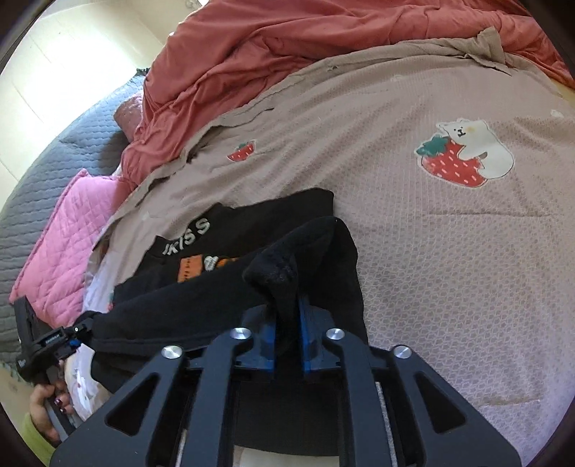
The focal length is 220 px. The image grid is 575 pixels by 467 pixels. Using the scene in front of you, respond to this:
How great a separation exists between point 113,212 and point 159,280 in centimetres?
63.4

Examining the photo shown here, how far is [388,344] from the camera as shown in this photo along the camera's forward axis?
107 millimetres

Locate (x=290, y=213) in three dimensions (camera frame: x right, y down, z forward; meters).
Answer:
(0.004, -0.020, 0.186)

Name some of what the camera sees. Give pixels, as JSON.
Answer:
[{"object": "grey quilted cover", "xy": [47, 172]}]

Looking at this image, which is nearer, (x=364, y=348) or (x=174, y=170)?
(x=364, y=348)

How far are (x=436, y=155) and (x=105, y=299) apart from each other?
0.65 meters

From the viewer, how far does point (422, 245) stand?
4.99 inches

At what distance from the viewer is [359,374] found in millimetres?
55

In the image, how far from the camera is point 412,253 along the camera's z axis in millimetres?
129

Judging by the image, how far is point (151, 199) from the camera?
0.49 m

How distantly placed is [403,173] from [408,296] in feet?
0.34

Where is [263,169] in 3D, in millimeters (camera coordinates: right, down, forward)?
(-29, -87, 277)

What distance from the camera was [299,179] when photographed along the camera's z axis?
228mm

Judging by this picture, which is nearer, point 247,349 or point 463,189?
point 247,349

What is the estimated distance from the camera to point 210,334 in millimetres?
149

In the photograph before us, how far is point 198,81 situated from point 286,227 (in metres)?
0.48

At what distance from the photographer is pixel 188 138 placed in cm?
47.0

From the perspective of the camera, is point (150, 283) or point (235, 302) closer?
point (235, 302)
